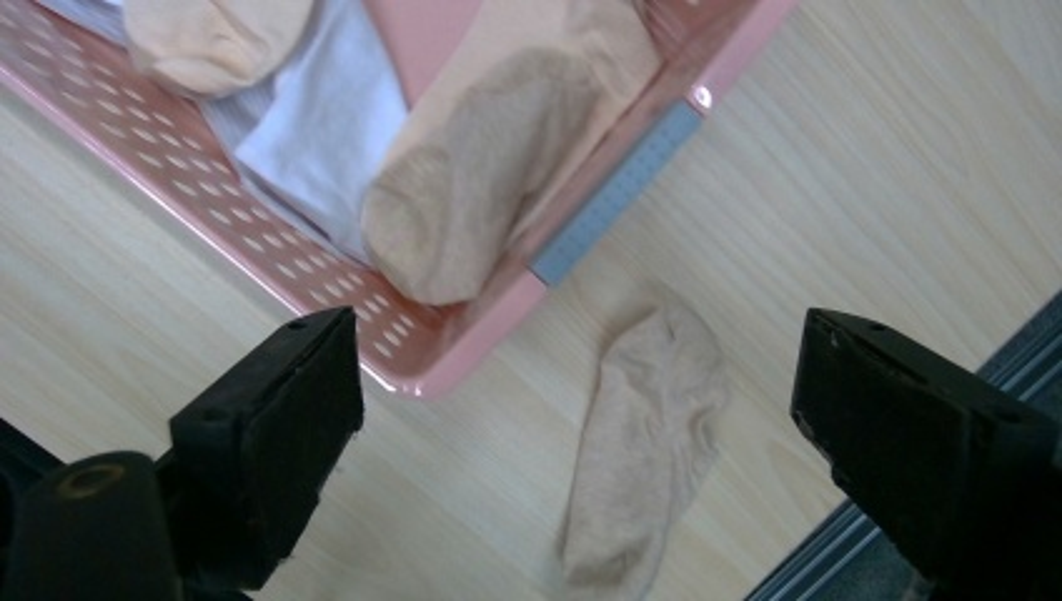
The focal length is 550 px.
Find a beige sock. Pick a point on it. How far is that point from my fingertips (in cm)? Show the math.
Where the fingertips would meet: pixel (573, 331), depth ≈ 11.2 cm
Beige sock: pixel (647, 452), depth ≈ 28.9 cm
Ahead = object depth − fingertip depth = 28.9 − 11.2 = 17.7 cm
Right of the fingertips ≈ 5.3 cm
Down from the fingertips ≈ 7.4 cm
Straight-line distance = √(ahead² + right² + down²) = √(17.7² + 5.3² + 7.4²) = 19.9 cm
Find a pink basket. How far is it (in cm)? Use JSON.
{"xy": [139, 126], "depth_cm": 20.6}
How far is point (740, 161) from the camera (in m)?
0.273
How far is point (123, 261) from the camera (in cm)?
26.1
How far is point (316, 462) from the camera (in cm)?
8.0
